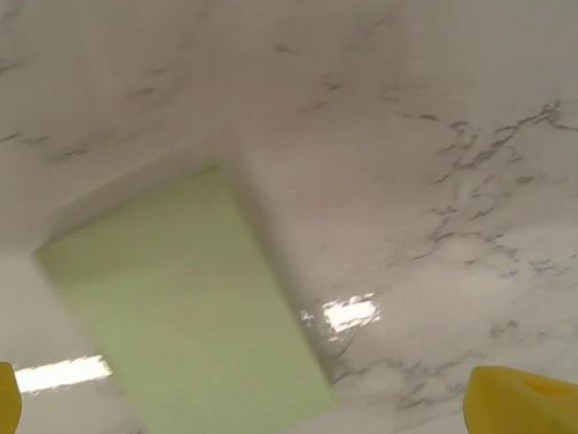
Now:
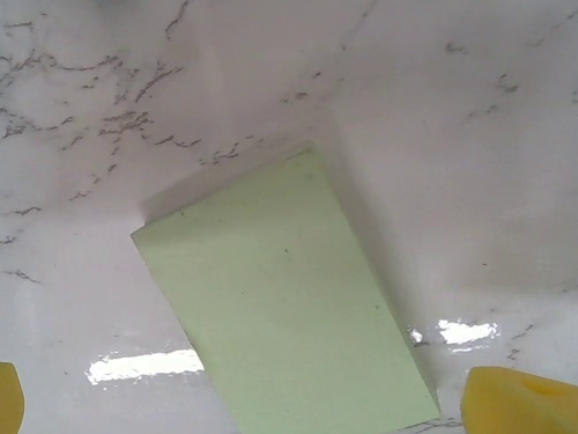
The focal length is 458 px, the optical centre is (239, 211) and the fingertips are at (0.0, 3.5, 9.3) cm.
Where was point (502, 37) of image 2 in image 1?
[324, 40]
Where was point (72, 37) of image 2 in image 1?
out of view
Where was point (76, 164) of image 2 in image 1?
out of view
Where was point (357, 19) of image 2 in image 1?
[195, 18]
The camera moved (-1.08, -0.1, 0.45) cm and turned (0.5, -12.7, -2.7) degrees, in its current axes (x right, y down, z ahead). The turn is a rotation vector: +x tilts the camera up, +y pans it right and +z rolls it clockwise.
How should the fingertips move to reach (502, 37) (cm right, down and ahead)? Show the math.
Match in image 1: (324, 40)
Lens distortion: small
Without the rotation = (324, 40) rotated by (-0.5, 12.7, 2.7) degrees = (444, 39)
Parallax in x = 444 - 502 = -58 px
Pixels from centre = 444 - 239 = 205 px
Depth = (focal length * move right - pixels from centre * move ahead) / parallax = (458 * (-1.08) - 205 * 0.45) / (-58) = (-494.64 - 92.25) / (-58) = -586.89 / (-58) = 10.1 cm
Right of the camera = (x - centre x) * depth / focal length = (502 - 239) * 10.1 / 458 = 5.8 cm
Down from the camera = (y - centre y) * depth / focal length = (37 - 211) * 10.1 / 458 = -3.8 cm
Offset = (right, down, depth) - fingertips = (5.8, -3.8, 10.1) - (0.0, 3.5, 9.3) = (5.8, -7.3, 0.8) cm
Between the fingers? no
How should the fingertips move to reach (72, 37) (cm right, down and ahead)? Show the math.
Match in image 1: out of view, so can't triangulate
Depth by eye ≈ 11.5 cm
Right of the camera = (x - centre x) * depth / focal length = (72 - 239) * 11.5 / 458 = -4.2 cm
Down from the camera = (y - centre y) * depth / focal length = (37 - 211) * 11.5 / 458 = -4.4 cm
Offset = (right, down, depth) - fingertips = (-4.2, -4.4, 11.5) - (0.0, 3.5, 9.3) = (-4.2, -7.9, 2.2) cm
Between the fingers? no
